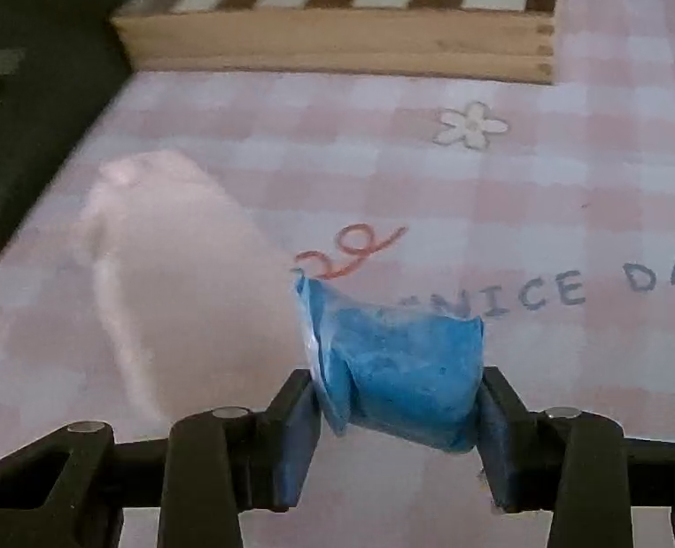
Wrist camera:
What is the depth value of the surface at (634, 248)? 10.5 inches.
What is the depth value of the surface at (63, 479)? 3.0 inches.
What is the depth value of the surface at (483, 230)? 11.5 inches.
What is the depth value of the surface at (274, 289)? 8.6 inches.
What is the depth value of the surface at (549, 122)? 12.8 inches.
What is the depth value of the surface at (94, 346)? 11.8 inches.
